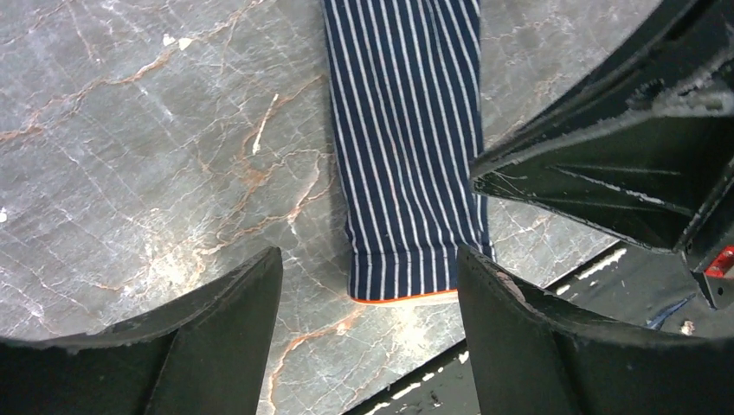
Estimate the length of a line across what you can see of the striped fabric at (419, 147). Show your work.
True span ≈ 8.6 cm
Endpoints: (336, 152), (482, 144)
Span in the image = √((482 - 336)² + (152 - 144)²) = 146 px
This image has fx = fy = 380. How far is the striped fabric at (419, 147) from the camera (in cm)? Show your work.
Depth = focal length × true span / span in the image = 380 × 8.6 / 146 = 22.4 cm
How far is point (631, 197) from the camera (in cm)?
13.1
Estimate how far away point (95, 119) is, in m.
0.17
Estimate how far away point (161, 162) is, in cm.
17.8
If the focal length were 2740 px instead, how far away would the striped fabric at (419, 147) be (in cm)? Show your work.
Depth = focal length × true span / span in the image = 2740 × 8.6 / 146 = 161.4 cm
